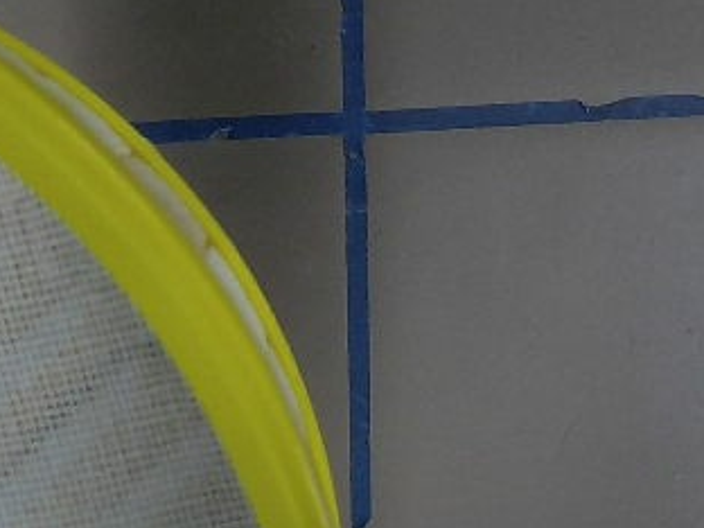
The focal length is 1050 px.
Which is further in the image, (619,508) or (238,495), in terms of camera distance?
(619,508)

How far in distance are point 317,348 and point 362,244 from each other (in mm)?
52

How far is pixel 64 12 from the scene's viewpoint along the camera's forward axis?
1.426 feet

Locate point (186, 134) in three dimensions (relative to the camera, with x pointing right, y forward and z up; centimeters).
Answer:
(-7.2, 45.4, 5.7)

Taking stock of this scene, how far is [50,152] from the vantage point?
110 millimetres

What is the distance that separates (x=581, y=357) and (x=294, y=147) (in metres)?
0.170

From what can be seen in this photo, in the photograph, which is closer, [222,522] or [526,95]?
[222,522]

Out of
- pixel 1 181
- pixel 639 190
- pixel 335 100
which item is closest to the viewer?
pixel 1 181

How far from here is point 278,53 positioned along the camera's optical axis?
45.5 centimetres

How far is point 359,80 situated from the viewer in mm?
464

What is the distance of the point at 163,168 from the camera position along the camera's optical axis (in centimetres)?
15.6

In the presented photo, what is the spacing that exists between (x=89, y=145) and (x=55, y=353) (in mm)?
46

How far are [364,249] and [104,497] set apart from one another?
333 millimetres

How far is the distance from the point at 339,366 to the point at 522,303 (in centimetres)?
9.0

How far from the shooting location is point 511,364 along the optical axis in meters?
0.504

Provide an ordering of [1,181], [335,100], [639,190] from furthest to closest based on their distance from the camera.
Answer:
[639,190] → [335,100] → [1,181]

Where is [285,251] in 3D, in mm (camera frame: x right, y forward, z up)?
(-30, 473, 6)

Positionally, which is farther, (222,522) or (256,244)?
(256,244)

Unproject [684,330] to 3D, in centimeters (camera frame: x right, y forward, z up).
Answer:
(15.7, 51.6, -3.2)

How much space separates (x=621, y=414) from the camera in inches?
20.44

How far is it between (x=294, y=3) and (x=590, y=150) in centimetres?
15.0

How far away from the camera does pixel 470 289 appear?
49.3 cm

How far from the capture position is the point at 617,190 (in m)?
0.496
